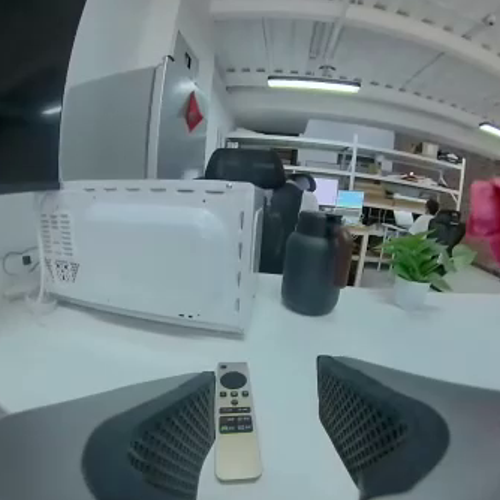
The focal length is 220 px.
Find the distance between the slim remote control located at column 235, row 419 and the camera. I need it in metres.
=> 0.212 metres
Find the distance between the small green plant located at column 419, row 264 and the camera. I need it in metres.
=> 0.521 metres
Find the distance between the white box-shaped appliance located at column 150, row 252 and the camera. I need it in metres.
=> 0.331 metres
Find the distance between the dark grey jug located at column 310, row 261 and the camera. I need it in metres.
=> 0.447 metres
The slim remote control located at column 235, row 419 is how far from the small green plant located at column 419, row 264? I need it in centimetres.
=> 55.5 centimetres
